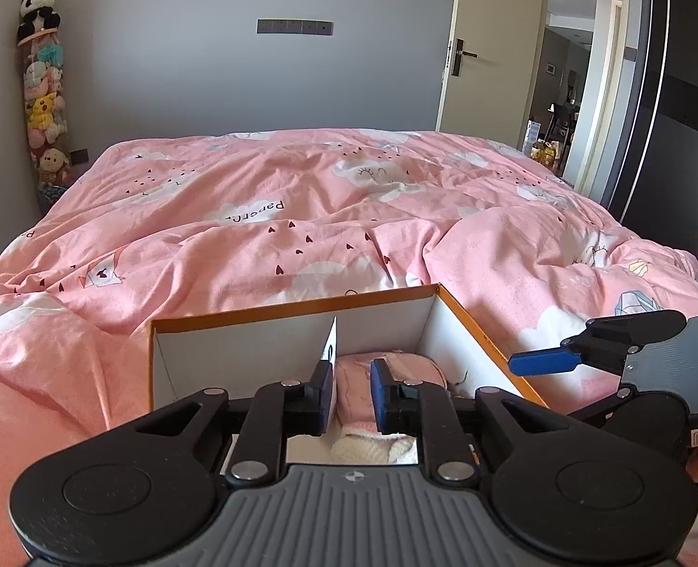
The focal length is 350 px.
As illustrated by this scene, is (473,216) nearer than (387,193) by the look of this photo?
Yes

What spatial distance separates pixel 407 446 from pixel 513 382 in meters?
0.113

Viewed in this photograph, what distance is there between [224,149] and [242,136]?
0.226 meters

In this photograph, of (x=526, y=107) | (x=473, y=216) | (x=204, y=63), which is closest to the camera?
(x=473, y=216)

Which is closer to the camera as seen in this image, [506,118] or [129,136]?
[129,136]

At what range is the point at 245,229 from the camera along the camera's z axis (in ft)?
1.672

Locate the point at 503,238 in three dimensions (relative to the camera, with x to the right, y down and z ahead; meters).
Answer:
(0.218, -0.065, 0.462)

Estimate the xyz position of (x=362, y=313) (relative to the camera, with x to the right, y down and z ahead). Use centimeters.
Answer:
(1.4, 3.1, 36.0)

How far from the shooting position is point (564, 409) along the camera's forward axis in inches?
12.09

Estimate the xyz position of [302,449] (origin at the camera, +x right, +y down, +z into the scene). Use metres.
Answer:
(-0.045, 0.161, 0.313)

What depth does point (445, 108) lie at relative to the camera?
2.015 metres

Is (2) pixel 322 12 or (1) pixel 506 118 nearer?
(2) pixel 322 12

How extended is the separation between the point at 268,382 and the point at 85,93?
7.098 feet

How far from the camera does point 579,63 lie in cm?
441.3

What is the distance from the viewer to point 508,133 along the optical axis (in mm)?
2278

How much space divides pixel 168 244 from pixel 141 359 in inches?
9.09

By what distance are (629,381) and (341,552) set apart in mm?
170

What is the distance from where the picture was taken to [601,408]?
130 millimetres

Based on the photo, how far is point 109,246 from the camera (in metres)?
0.511

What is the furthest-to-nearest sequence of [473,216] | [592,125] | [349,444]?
[592,125], [473,216], [349,444]

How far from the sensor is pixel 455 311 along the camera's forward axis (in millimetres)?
359

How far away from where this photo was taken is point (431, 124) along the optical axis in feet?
7.016

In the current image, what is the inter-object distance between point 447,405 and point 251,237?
46.2 centimetres
